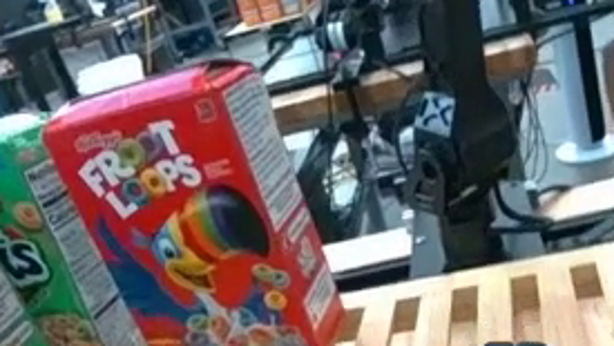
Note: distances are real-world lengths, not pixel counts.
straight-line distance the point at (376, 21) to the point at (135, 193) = 1.483 m.
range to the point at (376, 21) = 1.716 m.
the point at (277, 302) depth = 0.297 m.
